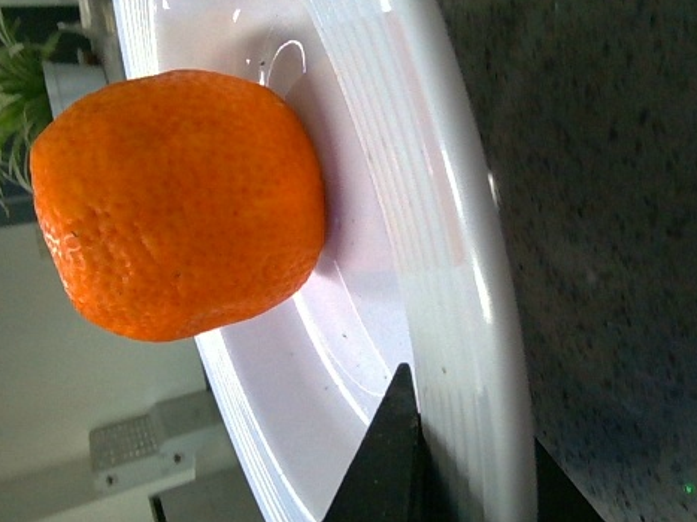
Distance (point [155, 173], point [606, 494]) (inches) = 5.9
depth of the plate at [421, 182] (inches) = 2.4
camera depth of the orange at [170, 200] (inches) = 5.0
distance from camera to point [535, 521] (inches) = 2.5
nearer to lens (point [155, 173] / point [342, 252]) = point [155, 173]
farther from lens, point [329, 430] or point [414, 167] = point [329, 430]
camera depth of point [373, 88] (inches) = 2.5
